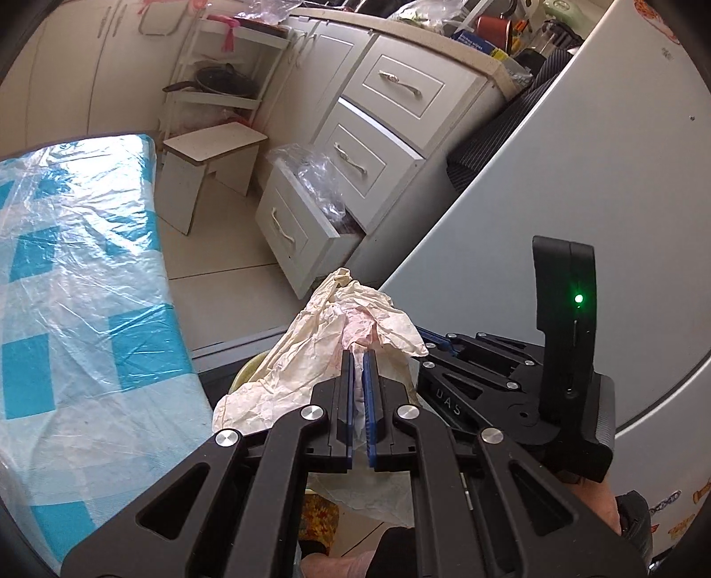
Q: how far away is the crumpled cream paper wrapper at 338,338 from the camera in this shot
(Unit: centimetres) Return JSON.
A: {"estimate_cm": 13.8}
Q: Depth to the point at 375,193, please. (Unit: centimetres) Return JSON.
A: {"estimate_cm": 58.6}
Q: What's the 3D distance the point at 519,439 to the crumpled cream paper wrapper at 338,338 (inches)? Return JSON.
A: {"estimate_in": 3.9}
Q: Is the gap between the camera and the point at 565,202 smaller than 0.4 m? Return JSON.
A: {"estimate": true}
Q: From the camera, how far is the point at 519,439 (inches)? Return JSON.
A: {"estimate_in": 3.3}
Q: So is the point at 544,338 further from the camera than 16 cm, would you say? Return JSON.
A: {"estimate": true}
